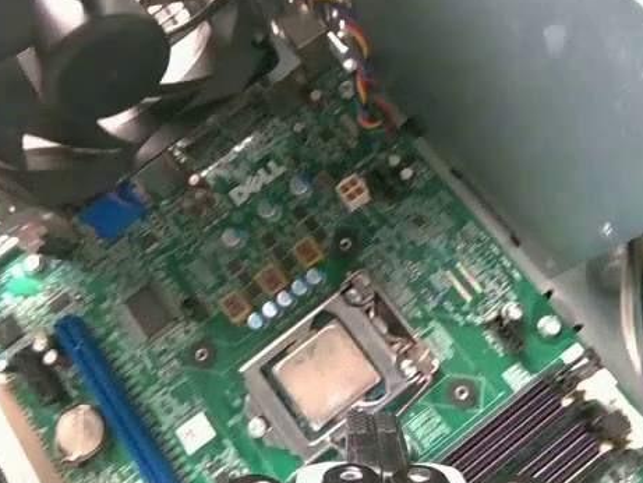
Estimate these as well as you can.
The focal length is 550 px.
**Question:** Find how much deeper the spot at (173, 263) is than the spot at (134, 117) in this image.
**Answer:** 4.5 cm

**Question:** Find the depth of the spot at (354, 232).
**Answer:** 23.3 cm

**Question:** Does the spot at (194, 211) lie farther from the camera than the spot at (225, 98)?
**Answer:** yes

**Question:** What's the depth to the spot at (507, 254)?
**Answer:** 22.4 cm

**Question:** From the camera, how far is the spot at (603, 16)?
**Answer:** 9.9 cm

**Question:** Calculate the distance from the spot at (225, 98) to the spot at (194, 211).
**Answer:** 6.0 cm

